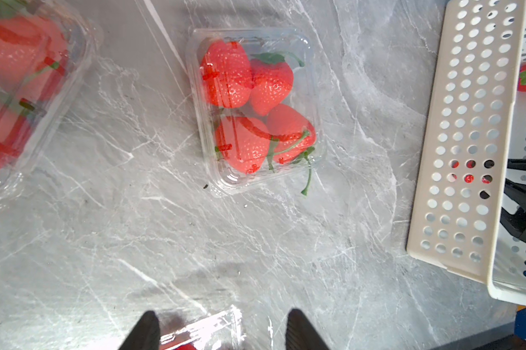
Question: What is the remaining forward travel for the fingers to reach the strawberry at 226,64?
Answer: around 13.2 cm

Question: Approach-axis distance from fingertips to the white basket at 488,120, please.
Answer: around 22.5 cm

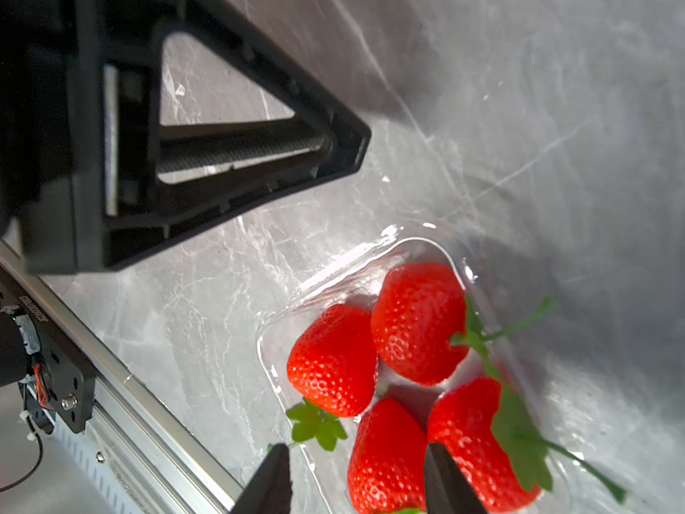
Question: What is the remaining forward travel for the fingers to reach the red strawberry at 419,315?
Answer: around 3.5 cm

